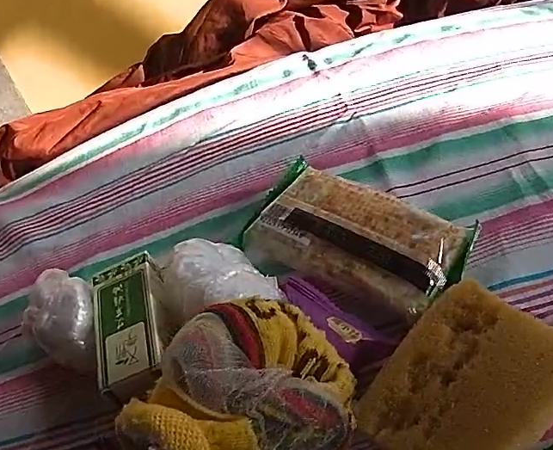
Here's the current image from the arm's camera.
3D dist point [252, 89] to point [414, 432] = 29.7 cm
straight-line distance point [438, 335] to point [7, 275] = 29.0 cm
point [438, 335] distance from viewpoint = 17.5 cm
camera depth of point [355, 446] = 18.4 cm
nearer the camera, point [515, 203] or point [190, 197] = point [515, 203]
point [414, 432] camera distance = 15.6 cm
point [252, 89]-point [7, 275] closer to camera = point [7, 275]
